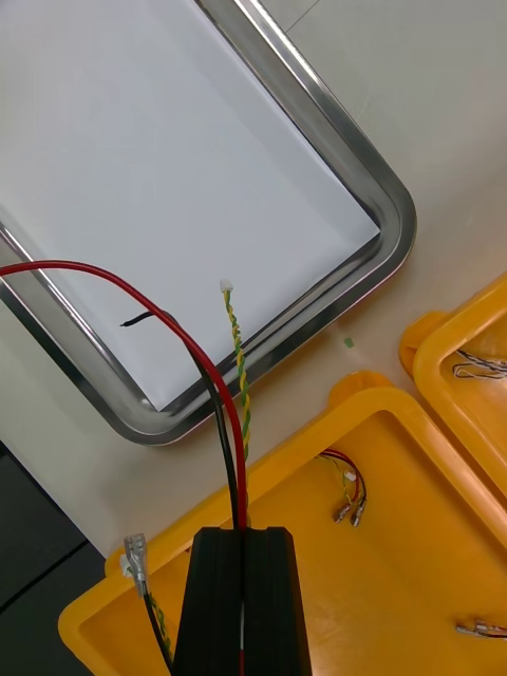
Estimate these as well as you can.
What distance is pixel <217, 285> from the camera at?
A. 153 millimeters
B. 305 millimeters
B. 305 millimeters
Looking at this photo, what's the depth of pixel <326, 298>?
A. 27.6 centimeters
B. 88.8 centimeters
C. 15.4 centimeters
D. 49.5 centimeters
A. 27.6 centimeters
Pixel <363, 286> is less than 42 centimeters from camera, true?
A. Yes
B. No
A. Yes
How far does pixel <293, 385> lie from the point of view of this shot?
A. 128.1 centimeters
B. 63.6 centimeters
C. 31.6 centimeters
C. 31.6 centimeters
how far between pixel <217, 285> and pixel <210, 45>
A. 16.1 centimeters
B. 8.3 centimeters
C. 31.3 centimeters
A. 16.1 centimeters
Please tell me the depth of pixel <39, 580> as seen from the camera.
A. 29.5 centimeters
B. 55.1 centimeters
B. 55.1 centimeters
